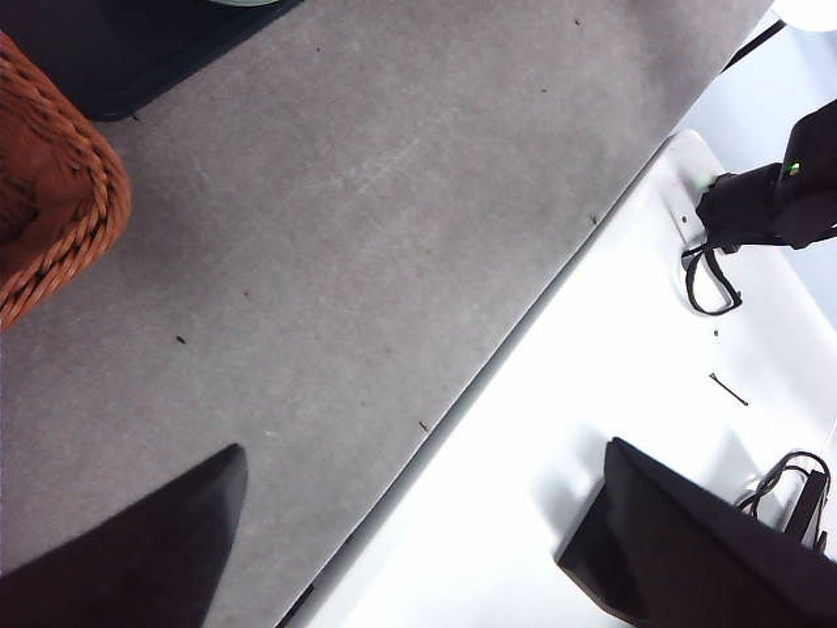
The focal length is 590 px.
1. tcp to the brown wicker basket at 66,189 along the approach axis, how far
16.1cm ahead.
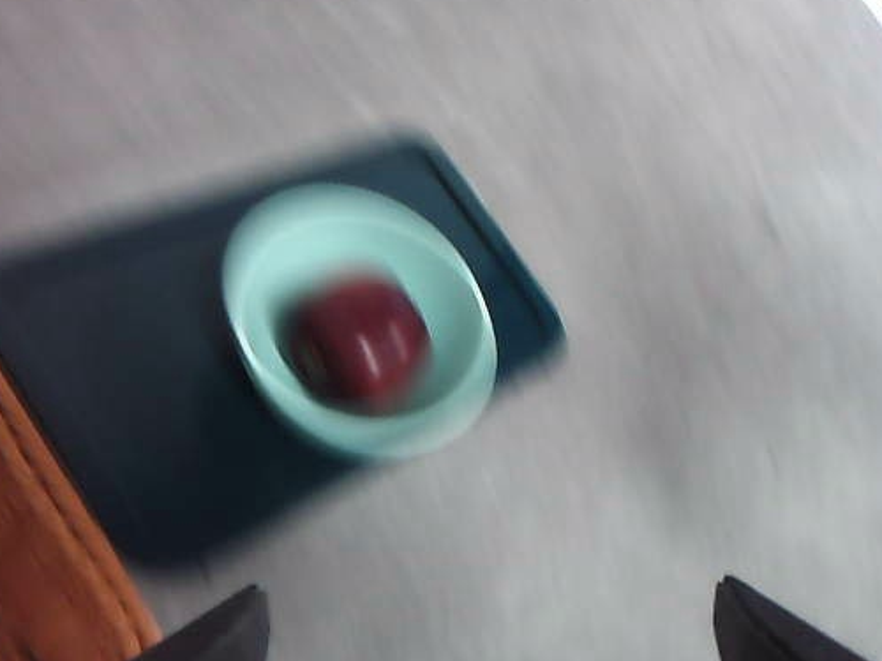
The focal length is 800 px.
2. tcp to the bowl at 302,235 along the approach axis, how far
30.0cm ahead.
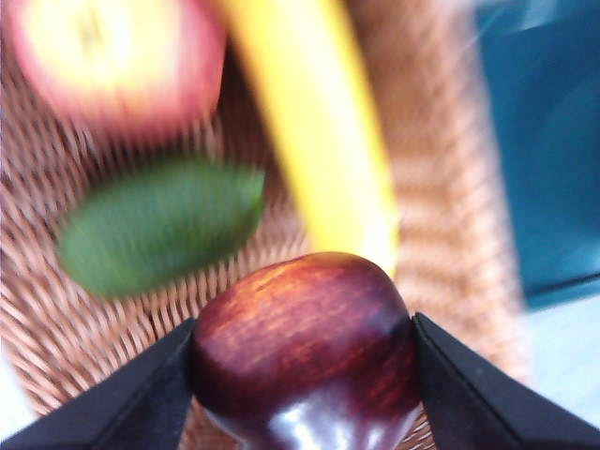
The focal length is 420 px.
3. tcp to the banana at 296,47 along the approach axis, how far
6.5cm ahead.
